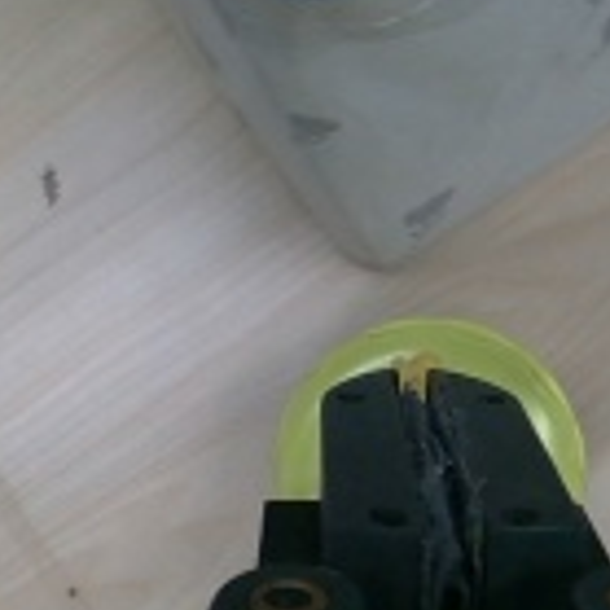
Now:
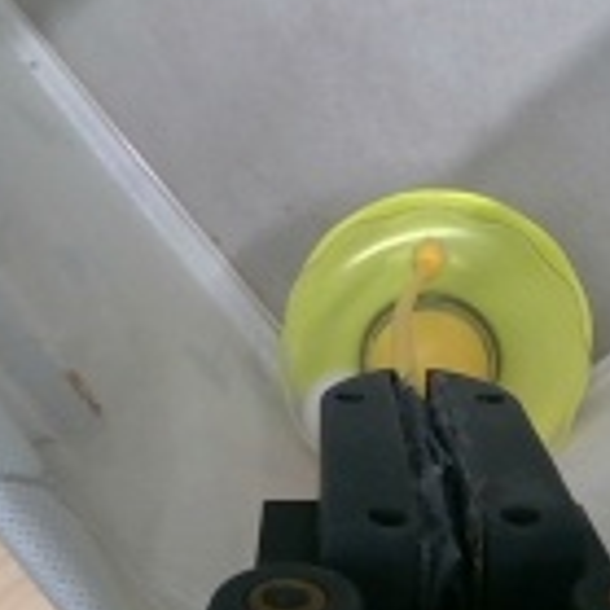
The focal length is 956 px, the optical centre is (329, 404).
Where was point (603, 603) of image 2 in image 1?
on the gripper
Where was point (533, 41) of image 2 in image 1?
out of view
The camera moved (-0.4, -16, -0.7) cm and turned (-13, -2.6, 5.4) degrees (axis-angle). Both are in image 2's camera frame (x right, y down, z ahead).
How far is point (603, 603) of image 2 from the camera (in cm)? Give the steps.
In image 1: it moves with the camera, so can't triangulate
Estimated depth ≈ 7.5 cm
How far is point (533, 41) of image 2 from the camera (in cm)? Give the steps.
In image 1: out of view, so can't triangulate
Estimated depth ≈ 29.1 cm
